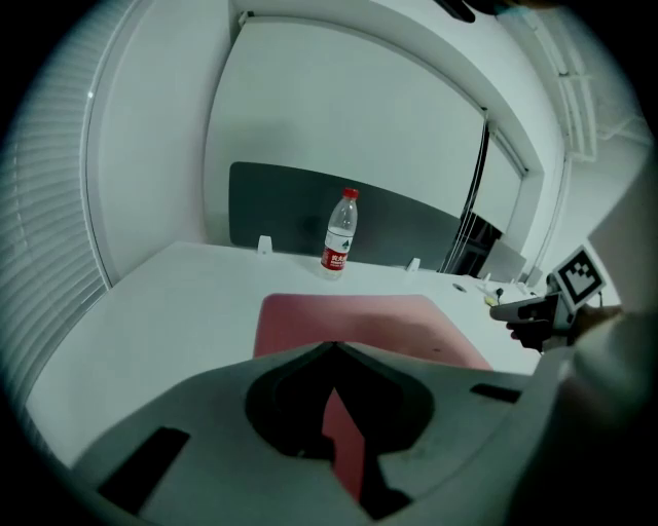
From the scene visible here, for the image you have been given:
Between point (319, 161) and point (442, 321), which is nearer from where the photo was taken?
point (442, 321)

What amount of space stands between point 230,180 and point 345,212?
1.019 feet

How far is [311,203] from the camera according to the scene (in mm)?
400

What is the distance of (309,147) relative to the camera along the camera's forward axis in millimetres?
470

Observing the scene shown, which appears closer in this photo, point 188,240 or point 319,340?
point 319,340

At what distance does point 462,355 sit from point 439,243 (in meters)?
0.425

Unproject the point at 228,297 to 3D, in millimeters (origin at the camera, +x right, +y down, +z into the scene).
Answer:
(-197, 67, 263)

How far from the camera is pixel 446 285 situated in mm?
527

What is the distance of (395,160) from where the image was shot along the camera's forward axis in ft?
1.746

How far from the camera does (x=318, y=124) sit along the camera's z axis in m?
0.437

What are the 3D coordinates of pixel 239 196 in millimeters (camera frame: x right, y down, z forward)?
(-243, -174, 356)

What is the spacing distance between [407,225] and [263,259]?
460mm

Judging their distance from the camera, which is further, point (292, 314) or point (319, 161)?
point (319, 161)

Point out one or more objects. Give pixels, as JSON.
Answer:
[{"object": "water bottle", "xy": [338, 235]}]

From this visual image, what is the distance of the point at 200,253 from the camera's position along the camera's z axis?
1.202ft

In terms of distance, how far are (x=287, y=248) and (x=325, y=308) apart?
0.781ft

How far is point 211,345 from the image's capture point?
0.174 m

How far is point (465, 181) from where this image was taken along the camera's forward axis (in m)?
0.614
